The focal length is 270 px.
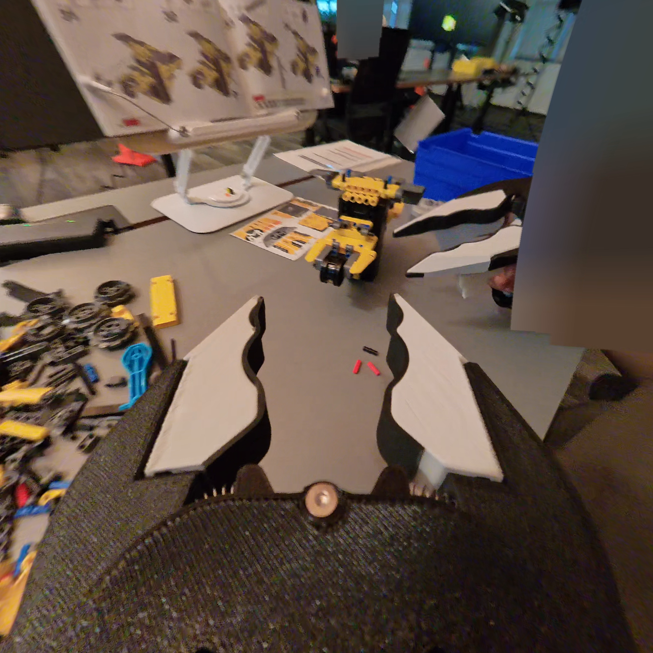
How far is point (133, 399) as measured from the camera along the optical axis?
0.226 meters

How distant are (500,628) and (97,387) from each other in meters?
0.316

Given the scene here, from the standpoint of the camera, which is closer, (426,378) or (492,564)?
(492,564)

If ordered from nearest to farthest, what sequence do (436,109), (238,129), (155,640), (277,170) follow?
(155,640) < (238,129) < (277,170) < (436,109)

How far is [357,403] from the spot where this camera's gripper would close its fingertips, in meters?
0.138

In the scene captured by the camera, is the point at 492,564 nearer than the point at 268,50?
Yes

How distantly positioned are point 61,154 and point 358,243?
12.528 feet

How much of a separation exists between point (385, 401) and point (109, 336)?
0.307m

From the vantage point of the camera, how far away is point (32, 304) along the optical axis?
0.295 meters

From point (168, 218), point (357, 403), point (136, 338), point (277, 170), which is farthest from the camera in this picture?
point (277, 170)

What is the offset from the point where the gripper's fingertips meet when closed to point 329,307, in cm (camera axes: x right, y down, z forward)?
(0.4, -1.0, 19.0)

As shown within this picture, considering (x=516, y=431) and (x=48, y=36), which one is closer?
(x=516, y=431)

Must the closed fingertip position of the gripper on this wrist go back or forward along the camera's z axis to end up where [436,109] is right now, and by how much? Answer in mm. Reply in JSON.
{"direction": "forward", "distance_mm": 2593}

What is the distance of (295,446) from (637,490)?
23.3cm

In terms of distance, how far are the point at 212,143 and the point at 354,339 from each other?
0.330 m

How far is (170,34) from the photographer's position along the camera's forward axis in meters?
0.310

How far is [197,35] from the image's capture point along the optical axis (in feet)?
1.065

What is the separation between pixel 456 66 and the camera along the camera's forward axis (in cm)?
327.3

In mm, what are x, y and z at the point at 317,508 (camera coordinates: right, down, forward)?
(-2, 34, 52)

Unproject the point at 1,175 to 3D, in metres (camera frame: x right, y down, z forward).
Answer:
(-2.665, -1.239, 2.245)

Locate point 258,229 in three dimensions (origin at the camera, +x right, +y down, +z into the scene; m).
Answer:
(-0.114, -0.164, 0.464)

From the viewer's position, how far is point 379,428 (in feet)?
0.258

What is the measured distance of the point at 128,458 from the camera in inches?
2.46

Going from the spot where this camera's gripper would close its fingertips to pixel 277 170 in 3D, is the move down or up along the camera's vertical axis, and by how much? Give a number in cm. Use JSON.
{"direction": "up", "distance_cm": 35.8}

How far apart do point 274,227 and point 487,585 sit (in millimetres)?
489

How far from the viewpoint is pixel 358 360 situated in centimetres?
28.5

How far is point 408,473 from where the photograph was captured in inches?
2.69
